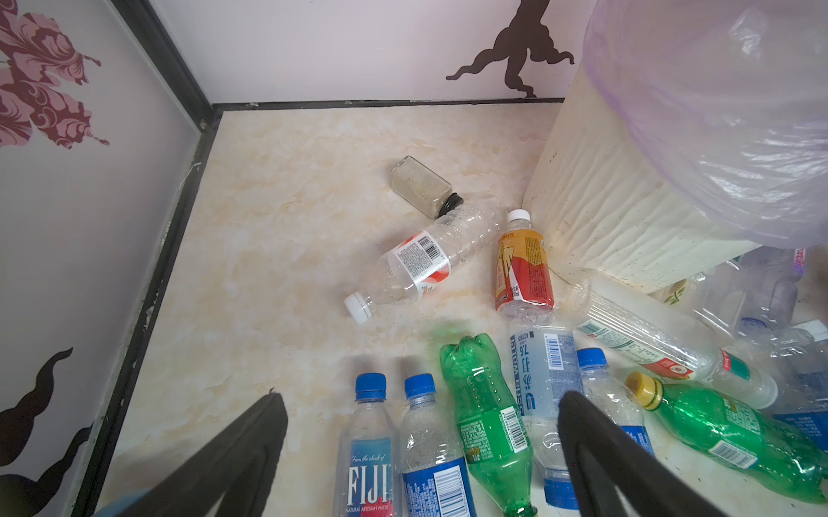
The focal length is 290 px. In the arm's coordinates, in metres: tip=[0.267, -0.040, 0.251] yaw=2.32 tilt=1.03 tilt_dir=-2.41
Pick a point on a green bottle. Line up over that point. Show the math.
Green bottle: at (490, 424)
Spot straight below the gripper: (410, 430)
Gap right in the picture ≈ 0.069 m
Gap up in the picture ≈ 0.004 m
Picture right, in the arm's axes = (cos(yaw), sin(yaw)) = (cos(2.32), sin(2.32)) = (-0.681, 0.732)
Picture up, in the arm's axes = (-sin(yaw), cos(yaw)) = (-0.732, -0.681)
Move = gap right · picture right + gap up · picture up = 0.069 · (-0.681, 0.732) + 0.004 · (-0.732, -0.681) = (-0.050, 0.048) m
Target = tip + move = (0.267, -0.040) + (-0.050, 0.048) = (0.217, 0.008) m
Length of the move = √((-0.050)² + 0.048²) = 0.069 m
Lined up already (within 0.02 m)? 0.069 ≥ 0.02, so no
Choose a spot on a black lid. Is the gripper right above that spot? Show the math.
Black lid: at (453, 201)
Spot straight below the gripper: (410, 430)
Gap right in the picture ≈ 0.055 m
Gap up in the picture ≈ 0.250 m
Picture right, in the arm's axes = (cos(yaw), sin(yaw)) = (cos(2.32), sin(2.32)) = (-0.681, 0.732)
Picture up, in the arm's axes = (-sin(yaw), cos(yaw)) = (-0.732, -0.681)
Move = gap right · picture right + gap up · picture up = 0.055 · (-0.681, 0.732) + 0.250 · (-0.732, -0.681) = (-0.220, -0.130) m
Target = tip + move = (0.267, -0.040) + (-0.220, -0.130) = (0.047, -0.170) m
Length of the move = √((-0.220)² + (-0.130)²) = 0.256 m
Lined up (within 0.02 m)? 0.256 ≥ 0.02, so no
